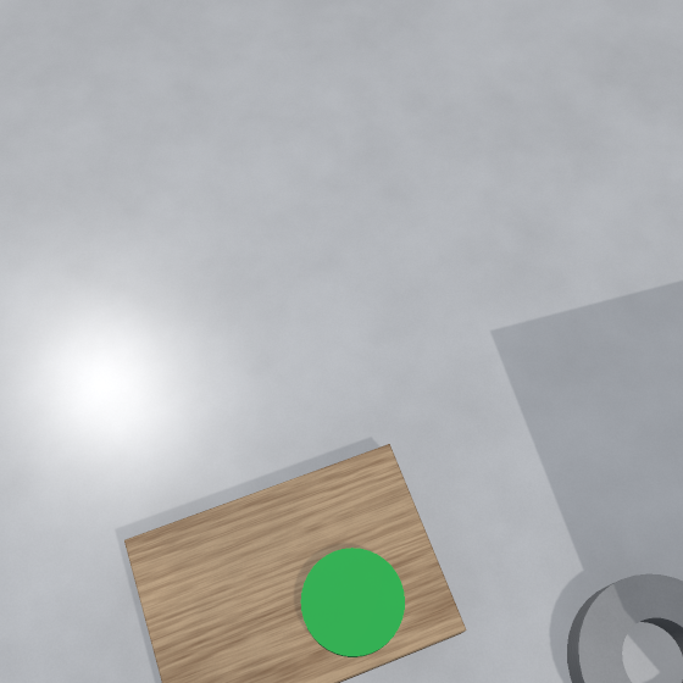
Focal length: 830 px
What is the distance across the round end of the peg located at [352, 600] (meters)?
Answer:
roughly 0.042 m
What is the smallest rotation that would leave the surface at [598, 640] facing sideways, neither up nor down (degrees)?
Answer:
roughly 90°
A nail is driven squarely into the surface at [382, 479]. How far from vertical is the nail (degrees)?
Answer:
roughly 0°
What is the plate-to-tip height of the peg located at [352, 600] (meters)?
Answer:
roughly 0.008 m
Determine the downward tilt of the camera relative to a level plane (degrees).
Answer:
roughly 66°
